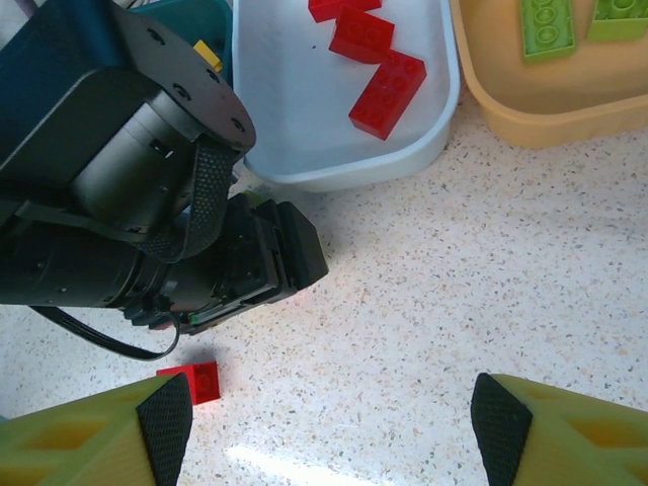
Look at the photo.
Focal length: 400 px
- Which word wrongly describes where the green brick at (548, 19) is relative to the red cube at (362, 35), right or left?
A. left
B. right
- A
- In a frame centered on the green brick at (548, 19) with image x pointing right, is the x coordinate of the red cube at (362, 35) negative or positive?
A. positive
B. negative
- B
